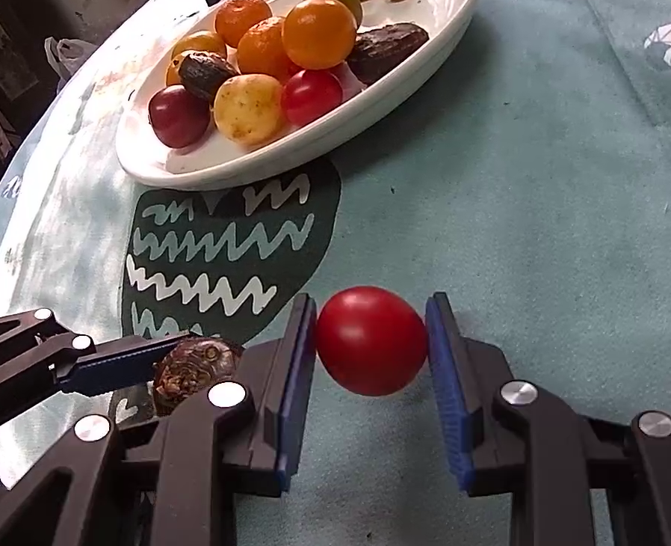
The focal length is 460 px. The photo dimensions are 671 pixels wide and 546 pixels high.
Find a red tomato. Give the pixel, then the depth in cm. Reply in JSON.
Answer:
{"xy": [373, 342], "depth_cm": 11.6}

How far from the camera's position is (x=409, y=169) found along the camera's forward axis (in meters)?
0.188

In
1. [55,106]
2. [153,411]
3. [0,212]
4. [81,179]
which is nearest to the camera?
[153,411]

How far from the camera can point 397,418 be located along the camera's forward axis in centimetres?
13.7

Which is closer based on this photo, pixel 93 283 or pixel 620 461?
pixel 620 461

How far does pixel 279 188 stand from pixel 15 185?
0.401m

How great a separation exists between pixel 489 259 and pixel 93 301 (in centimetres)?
22.4

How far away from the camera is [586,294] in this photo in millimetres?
127

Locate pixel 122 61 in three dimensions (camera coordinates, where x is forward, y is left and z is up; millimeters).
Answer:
(453, 255, 232)

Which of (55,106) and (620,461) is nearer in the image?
(620,461)

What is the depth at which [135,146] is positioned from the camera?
0.884 ft

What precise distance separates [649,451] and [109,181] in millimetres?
352

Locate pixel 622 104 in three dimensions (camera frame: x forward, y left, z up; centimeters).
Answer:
(15.0, -11.6, 6.4)

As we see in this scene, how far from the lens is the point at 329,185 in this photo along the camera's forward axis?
0.203m

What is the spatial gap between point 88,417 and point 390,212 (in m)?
0.136

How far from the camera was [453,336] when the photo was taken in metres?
0.103

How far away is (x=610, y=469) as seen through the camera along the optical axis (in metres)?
0.066

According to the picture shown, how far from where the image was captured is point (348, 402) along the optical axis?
0.149m
